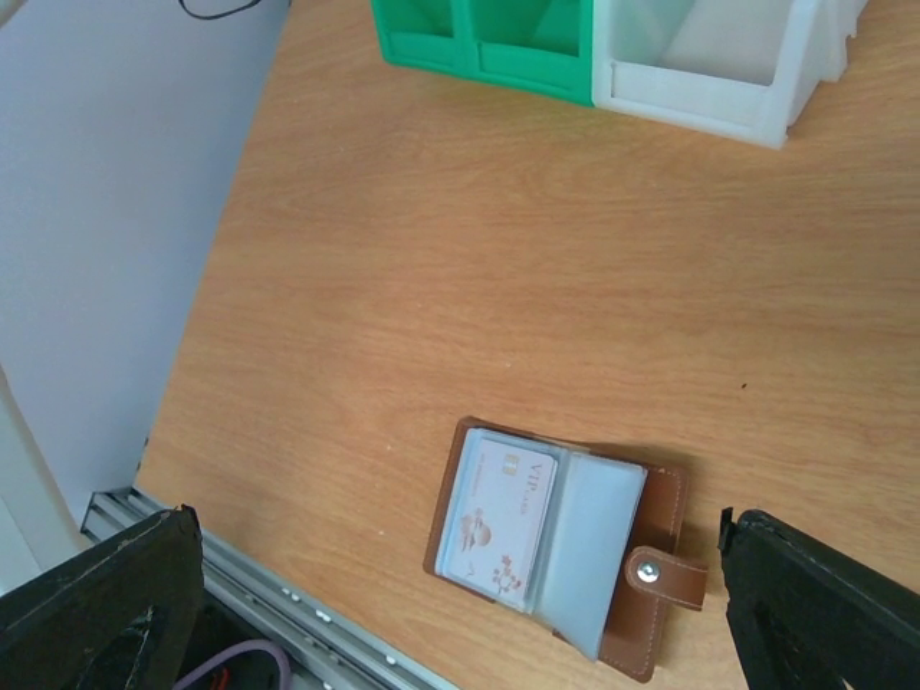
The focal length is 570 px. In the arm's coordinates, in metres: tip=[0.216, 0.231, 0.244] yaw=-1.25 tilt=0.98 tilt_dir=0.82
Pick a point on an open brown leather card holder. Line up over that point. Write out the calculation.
Open brown leather card holder: at (592, 554)
Where the gripper would land: (741, 551)
Offset right in the image ≈ -0.066 m
Offset up in the image ≈ -0.001 m
Image right, in the arm's axes = (cos(yaw), sin(yaw)) = (cos(-1.25), sin(-1.25)) = (0.315, -0.949)
Image up, in the arm's axes = (-sin(yaw), cos(yaw)) = (0.949, 0.315)
Move = offset right × image right + offset up × image up = -0.066 × (0.315, -0.949) + (-0.001) × (0.949, 0.315) = (-0.022, 0.062) m
New position = tip + move = (0.216, 0.231) + (-0.022, 0.062) = (0.194, 0.293) m
Distance to move = √((-0.022)² + 0.062²) = 0.066 m
Lined up to begin with (within 0.02 m)? 0.066 ≥ 0.02, so no
